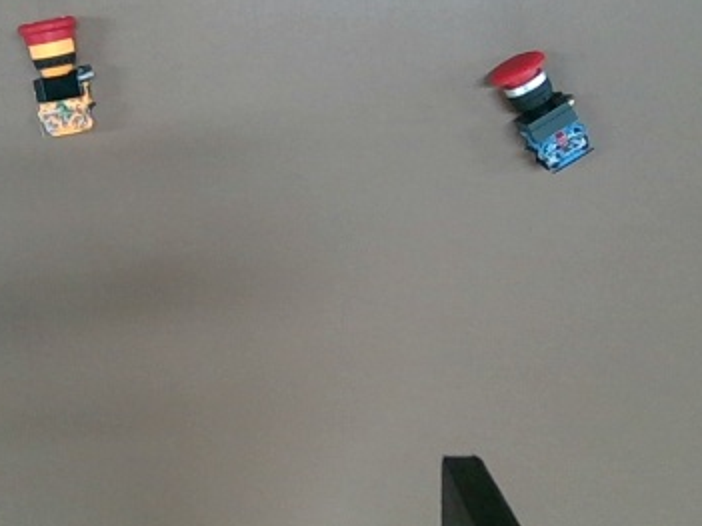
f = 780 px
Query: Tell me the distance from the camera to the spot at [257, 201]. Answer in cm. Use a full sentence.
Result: As far as I can tell, the spot at [257, 201] is 55.0cm from the camera.
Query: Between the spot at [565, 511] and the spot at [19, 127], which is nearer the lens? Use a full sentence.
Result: In this photo, of the spot at [19, 127] and the spot at [565, 511], the one closer to the camera is the spot at [19, 127].
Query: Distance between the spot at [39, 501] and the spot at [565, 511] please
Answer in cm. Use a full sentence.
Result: The distance separating the spot at [39, 501] and the spot at [565, 511] is roughly 41.5cm.
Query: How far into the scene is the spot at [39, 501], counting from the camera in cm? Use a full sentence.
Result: The estimated depth of the spot at [39, 501] from the camera is 60.2cm.
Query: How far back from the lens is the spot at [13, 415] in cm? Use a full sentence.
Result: The camera's distance to the spot at [13, 415] comes out to 57.8cm.
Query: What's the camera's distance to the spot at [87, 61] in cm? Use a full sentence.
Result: The camera is separated from the spot at [87, 61] by 50.8cm.
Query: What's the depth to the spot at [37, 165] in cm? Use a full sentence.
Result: In camera coordinates, the spot at [37, 165] has a depth of 52.5cm.
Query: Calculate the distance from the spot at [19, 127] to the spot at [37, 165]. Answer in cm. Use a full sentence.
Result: The spot at [37, 165] lies at a distance from the spot at [19, 127] of about 2.9cm.
